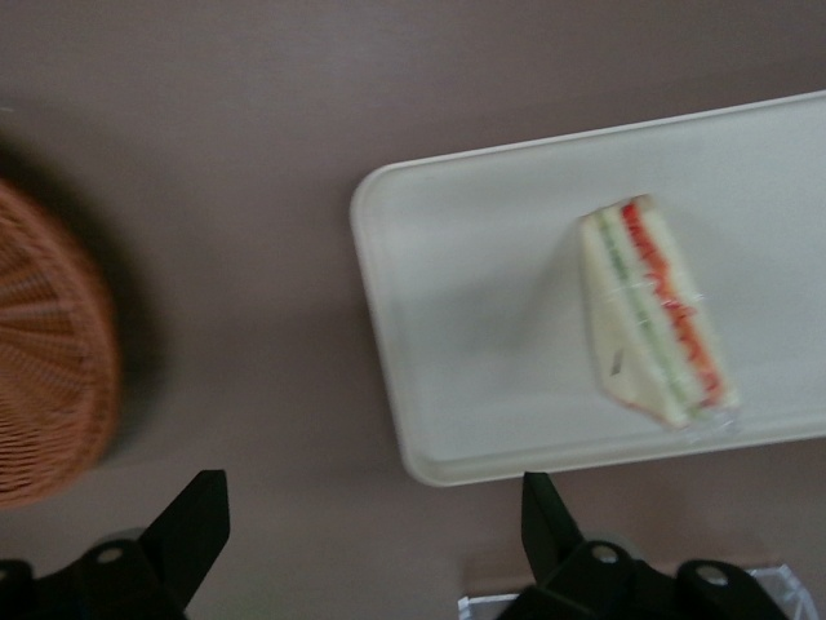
| sideways move to the tray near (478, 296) | 5.8 cm to the right |
| fingertips to the basket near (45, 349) along approach axis | 20.9 cm |
| the basket lateral position vs fingertips | 26.2 cm to the left |
| Hand cam up/down from the gripper axis for the tray | up |
| the tray axial distance ahead of gripper | 21.0 cm |
